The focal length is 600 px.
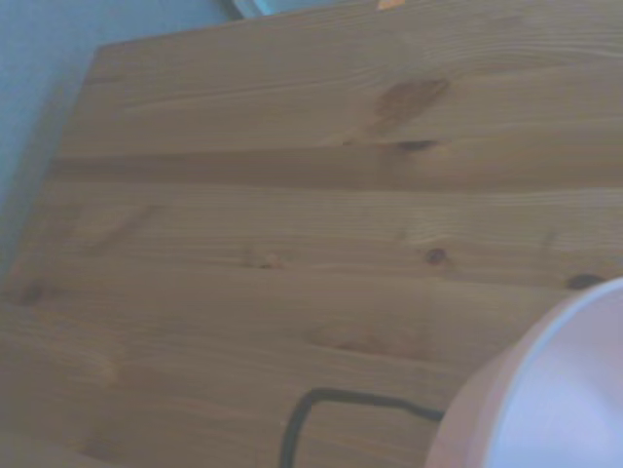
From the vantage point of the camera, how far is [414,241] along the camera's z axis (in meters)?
0.36

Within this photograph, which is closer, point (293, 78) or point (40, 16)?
point (293, 78)

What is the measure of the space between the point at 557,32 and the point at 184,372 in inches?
12.70

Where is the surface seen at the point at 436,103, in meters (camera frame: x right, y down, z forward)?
(0.083, -0.088, 0.394)

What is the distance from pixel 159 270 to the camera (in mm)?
450

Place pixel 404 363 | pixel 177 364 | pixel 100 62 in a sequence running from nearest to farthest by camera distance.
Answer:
1. pixel 404 363
2. pixel 177 364
3. pixel 100 62

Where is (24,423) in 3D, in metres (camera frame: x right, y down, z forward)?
(-0.211, 0.138, 0.447)

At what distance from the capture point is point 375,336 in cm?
34.5

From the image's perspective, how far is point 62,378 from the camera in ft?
1.47

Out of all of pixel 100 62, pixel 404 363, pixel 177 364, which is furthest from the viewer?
pixel 100 62

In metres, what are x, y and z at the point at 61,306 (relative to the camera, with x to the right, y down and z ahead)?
(-0.198, 0.056, 0.483)

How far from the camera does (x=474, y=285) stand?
0.33 metres

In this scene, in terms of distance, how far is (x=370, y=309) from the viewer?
1.161 ft

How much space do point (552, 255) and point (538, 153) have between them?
6.5 centimetres

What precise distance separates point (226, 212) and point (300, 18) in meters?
0.18

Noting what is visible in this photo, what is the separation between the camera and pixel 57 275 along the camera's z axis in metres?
0.50

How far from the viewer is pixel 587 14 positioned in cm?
37.2

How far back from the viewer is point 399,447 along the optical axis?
1.023 ft

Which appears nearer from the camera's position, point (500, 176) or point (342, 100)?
point (500, 176)

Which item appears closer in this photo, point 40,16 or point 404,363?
point 404,363

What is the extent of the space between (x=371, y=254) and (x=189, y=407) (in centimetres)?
15.2

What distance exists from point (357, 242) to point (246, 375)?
10.9cm

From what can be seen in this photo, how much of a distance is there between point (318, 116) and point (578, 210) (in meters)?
0.20
